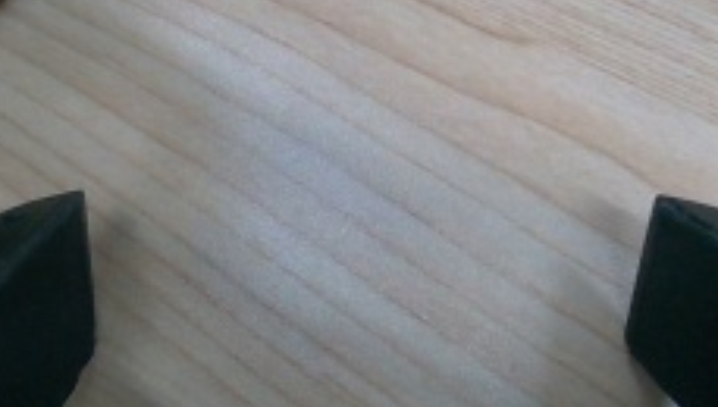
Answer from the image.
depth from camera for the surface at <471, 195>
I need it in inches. 4.5 in
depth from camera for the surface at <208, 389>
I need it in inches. 3.8 in
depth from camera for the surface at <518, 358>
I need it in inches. 4.0 in
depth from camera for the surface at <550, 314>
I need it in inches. 4.2 in
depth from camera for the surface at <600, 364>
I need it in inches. 4.0 in
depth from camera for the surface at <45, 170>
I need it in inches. 4.3 in
